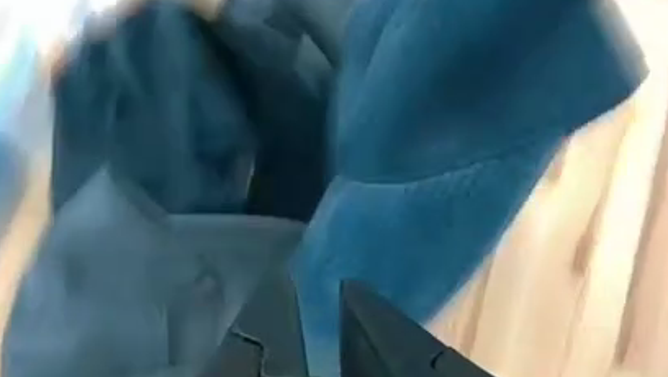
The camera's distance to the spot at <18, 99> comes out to 36.3 centimeters.
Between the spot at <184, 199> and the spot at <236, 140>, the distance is 5.5 centimeters.
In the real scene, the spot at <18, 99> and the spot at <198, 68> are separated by 13.6 centimeters, point to point.
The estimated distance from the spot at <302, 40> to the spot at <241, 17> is 4.5 centimeters.
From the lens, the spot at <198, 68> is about 34.5 centimeters away.
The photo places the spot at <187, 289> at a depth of 33.2 centimeters.
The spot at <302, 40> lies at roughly 36.2 centimeters from the camera.
